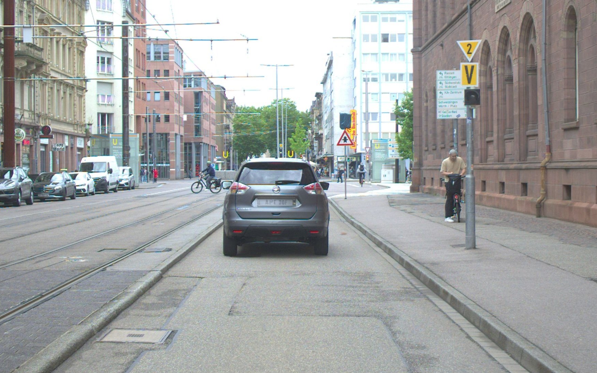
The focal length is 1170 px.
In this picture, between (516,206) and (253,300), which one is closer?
(253,300)

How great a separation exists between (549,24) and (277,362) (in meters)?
23.8

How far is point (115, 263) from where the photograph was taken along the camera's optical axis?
1784 cm

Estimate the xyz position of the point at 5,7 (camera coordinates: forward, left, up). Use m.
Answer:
(66.37, 16.59, 10.06)

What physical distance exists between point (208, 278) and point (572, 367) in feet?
27.6

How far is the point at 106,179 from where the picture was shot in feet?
247

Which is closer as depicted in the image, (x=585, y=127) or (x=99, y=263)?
(x=99, y=263)

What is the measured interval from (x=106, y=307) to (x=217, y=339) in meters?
1.93

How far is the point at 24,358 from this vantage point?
8765 millimetres

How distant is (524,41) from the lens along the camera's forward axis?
3505cm

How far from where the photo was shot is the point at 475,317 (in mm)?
11943

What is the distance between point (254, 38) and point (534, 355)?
46545 millimetres

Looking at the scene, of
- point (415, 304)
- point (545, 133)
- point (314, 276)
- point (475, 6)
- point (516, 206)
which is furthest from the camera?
point (475, 6)

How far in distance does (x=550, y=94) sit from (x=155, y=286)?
1945 centimetres

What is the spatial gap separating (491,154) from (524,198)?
7358mm

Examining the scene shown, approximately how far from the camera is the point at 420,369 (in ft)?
29.3

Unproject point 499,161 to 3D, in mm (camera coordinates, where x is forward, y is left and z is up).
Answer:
(40965, -6992, 872)

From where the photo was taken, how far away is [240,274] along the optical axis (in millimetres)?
16729

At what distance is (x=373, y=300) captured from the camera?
1357cm

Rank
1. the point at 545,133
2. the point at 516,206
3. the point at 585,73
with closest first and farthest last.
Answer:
the point at 585,73
the point at 545,133
the point at 516,206

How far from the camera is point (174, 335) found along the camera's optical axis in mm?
10822

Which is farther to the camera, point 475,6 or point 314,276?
point 475,6

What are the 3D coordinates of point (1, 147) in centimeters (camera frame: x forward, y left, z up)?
(6573, 1666, 215)
